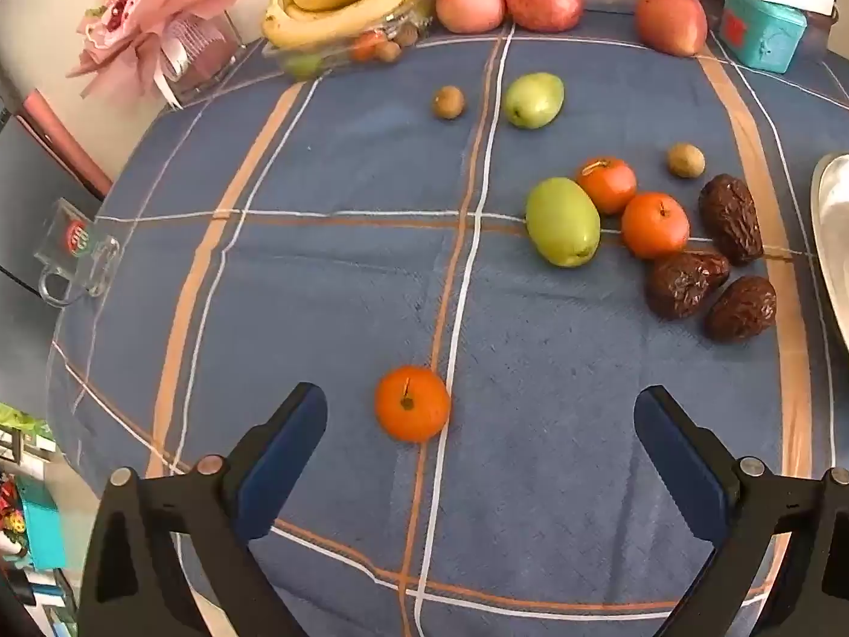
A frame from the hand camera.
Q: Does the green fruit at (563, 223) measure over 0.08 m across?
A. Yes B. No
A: B
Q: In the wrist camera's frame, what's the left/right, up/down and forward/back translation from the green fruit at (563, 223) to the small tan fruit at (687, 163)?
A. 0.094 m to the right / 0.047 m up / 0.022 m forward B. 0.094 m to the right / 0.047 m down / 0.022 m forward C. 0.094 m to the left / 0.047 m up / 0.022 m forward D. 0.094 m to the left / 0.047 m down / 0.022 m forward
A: A
